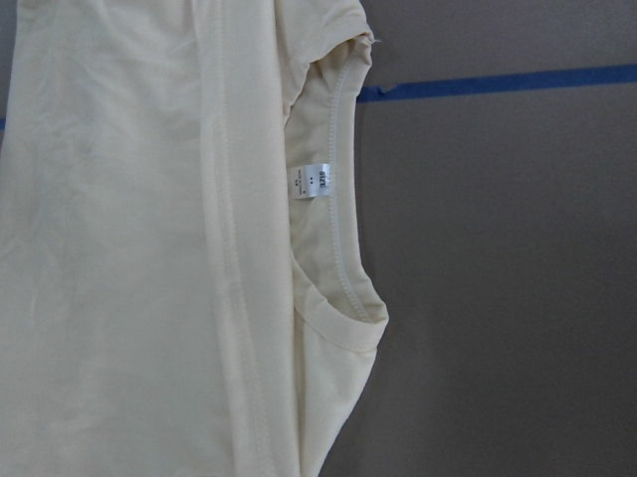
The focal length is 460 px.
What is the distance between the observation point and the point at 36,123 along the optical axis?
358mm

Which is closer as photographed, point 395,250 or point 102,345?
point 395,250

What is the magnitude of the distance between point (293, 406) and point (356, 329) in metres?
0.06

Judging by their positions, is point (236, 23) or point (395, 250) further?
point (236, 23)

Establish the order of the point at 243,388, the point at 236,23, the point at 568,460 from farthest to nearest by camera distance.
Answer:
the point at 236,23 > the point at 243,388 > the point at 568,460

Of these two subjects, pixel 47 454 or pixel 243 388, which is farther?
pixel 47 454

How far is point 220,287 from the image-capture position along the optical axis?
0.942ft

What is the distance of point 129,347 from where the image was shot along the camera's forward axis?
0.30 metres

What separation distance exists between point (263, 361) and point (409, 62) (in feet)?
0.65

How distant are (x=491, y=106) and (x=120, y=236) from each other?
0.820 ft

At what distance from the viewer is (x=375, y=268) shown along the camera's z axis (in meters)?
0.27

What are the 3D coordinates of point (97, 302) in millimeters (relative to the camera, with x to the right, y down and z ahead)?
(-152, 45, 313)

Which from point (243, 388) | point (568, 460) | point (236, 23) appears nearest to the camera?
point (568, 460)

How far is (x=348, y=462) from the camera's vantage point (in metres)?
0.26

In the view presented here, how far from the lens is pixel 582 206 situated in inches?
9.32

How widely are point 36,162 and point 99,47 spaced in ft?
0.33

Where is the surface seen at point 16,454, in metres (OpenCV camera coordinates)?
(-0.215, 0.154, 0.323)

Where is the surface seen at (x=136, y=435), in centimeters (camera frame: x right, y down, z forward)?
(-11.6, 12.6, 29.1)

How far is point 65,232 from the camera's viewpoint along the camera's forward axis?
1.082 feet

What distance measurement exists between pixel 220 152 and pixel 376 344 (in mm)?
155

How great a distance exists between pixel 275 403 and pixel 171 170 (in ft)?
0.54

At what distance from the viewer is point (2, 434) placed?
33.1cm

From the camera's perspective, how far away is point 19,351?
33.5 cm
